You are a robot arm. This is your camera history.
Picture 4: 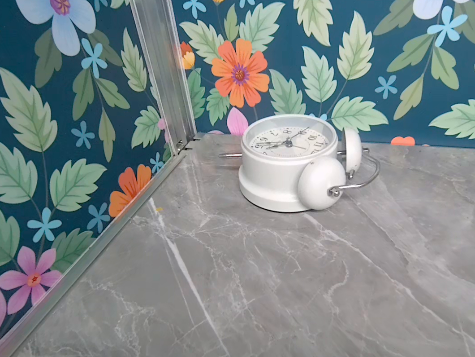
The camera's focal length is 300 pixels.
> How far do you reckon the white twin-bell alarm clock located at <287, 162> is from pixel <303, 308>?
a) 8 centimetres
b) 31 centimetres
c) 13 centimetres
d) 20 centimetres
c
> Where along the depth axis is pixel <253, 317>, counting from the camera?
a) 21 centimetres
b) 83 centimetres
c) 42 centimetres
a
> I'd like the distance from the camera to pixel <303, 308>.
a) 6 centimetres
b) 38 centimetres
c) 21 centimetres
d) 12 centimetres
c
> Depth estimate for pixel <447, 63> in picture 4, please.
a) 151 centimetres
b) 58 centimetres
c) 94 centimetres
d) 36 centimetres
d
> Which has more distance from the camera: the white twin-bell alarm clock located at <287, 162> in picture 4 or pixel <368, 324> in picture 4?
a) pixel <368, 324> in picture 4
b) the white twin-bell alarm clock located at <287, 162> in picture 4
b
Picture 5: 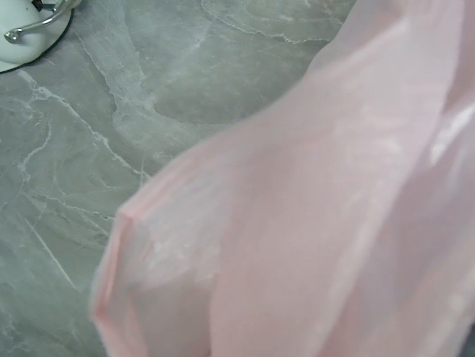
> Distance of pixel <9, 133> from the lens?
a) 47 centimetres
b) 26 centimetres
b
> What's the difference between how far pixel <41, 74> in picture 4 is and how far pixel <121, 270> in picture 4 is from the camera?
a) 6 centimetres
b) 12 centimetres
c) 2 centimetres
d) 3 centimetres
a
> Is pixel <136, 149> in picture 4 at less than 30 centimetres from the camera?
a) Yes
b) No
b
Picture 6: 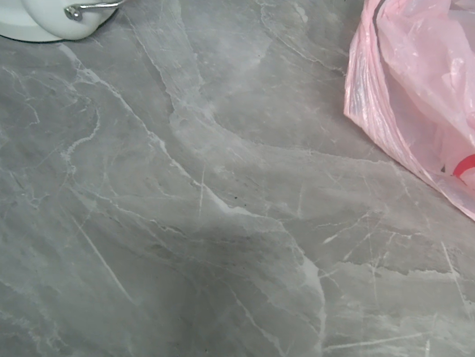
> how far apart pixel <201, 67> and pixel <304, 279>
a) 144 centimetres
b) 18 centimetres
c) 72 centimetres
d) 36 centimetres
b
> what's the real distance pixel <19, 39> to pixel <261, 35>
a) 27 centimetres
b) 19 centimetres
b
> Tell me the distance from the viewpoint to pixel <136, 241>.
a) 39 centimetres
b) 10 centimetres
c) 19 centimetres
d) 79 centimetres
c
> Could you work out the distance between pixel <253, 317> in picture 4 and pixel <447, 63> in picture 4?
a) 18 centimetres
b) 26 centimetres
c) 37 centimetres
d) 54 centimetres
c
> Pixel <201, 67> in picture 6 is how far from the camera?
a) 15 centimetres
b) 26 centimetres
b
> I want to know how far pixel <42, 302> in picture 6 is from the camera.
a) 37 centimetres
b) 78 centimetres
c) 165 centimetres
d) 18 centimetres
d
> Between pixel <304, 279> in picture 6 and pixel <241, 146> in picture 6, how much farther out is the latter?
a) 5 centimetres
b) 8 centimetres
a
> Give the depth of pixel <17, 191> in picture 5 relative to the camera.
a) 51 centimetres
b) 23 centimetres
b
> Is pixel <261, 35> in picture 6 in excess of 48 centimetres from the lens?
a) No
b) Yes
a
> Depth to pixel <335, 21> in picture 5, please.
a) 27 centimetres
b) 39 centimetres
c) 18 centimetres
a
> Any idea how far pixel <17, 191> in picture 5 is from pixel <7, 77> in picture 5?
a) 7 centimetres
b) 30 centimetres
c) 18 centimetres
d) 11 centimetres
d
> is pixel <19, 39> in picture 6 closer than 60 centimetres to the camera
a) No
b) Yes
b
